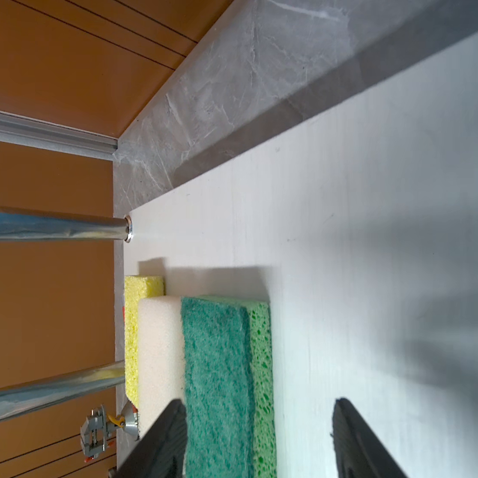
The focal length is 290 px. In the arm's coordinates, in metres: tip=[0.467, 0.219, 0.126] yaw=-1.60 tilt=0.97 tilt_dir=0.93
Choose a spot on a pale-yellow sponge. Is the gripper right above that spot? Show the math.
Pale-yellow sponge: at (141, 286)
Spot straight below the gripper: (343, 379)
Error right in the picture ≈ -0.208 m
Error up in the picture ≈ 0.024 m
Picture right, in the arm's axes = (cos(yaw), sin(yaw)) = (cos(-1.60), sin(-1.60)) = (-0.029, -1.000)
Picture up, in the arm's axes = (-sin(yaw), cos(yaw)) = (1.000, -0.029)
Move = error right × picture right + error up × picture up = -0.208 × (-0.029, -1.000) + 0.024 × (1.000, -0.029) = (0.030, 0.207) m
New position = tip + move = (0.467, 0.219) + (0.030, 0.207) = (0.497, 0.426) m
Distance to move = √(0.030² + 0.207²) = 0.209 m
Lined up (within 0.02 m)? 0.209 ≥ 0.02, so no
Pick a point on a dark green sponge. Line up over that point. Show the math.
Dark green sponge: at (226, 327)
Spot straight below the gripper: (343, 379)
Error right in the picture ≈ -0.062 m
Error up in the picture ≈ 0.012 m
Picture right, in the arm's axes = (cos(yaw), sin(yaw)) = (cos(-1.60), sin(-1.60)) = (-0.029, -1.000)
Picture up, in the arm's axes = (-sin(yaw), cos(yaw)) = (1.000, -0.029)
Move = error right × picture right + error up × picture up = -0.062 × (-0.029, -1.000) + 0.012 × (1.000, -0.029) = (0.014, 0.062) m
New position = tip + move = (0.467, 0.219) + (0.014, 0.062) = (0.481, 0.281) m
Distance to move = √(0.014² + 0.062²) = 0.064 m
Lined up before the move (within 0.02 m)? 0.064 ≥ 0.02, so no
